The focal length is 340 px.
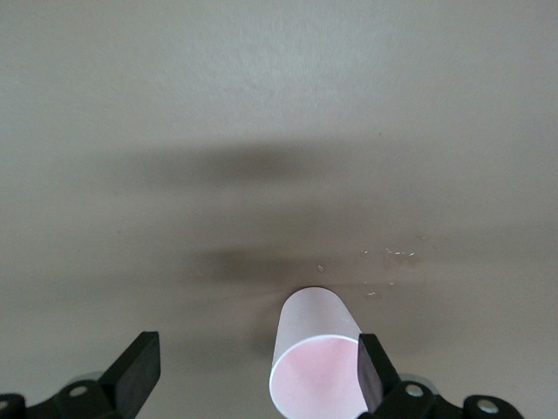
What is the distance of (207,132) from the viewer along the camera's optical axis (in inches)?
9.79

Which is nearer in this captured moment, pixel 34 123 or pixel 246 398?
pixel 34 123

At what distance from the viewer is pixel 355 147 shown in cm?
25.7

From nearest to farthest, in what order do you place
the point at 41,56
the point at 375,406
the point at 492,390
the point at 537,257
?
the point at 375,406 → the point at 41,56 → the point at 537,257 → the point at 492,390

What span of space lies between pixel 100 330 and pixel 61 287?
50mm

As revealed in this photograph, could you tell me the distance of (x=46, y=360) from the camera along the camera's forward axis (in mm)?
299

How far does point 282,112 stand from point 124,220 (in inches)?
5.88

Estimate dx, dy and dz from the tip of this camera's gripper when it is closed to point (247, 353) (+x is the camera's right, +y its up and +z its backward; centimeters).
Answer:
(-2.1, -6.5, -14.2)

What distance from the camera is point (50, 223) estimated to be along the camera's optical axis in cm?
26.3

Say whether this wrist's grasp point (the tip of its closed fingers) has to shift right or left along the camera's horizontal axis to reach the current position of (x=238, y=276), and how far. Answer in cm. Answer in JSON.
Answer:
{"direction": "left", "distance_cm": 2.6}

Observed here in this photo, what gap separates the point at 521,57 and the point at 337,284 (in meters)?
0.220

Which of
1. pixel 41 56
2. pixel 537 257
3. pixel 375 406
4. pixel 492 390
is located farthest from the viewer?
pixel 492 390

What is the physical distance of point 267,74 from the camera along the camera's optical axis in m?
0.239

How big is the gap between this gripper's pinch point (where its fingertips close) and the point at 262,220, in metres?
0.120

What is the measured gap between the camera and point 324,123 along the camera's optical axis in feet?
0.822

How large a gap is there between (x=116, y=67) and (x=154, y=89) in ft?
0.095

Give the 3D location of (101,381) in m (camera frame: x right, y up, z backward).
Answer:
(-0.061, -0.057, -0.114)

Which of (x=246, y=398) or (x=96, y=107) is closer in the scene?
(x=96, y=107)

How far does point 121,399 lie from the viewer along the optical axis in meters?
0.115

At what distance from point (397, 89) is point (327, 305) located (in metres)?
0.167

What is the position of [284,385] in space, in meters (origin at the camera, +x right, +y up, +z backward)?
(0.002, -0.125, -0.245)

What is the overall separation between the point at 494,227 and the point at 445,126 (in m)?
0.099

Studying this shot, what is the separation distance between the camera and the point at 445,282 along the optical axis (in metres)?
0.294

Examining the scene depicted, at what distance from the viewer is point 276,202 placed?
267mm

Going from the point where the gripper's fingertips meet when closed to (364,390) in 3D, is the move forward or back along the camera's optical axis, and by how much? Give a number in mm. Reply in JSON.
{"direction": "back", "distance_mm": 29}

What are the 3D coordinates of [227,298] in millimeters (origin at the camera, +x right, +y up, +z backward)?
(-47, -72, -289)

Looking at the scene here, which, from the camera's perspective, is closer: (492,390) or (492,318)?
(492,318)
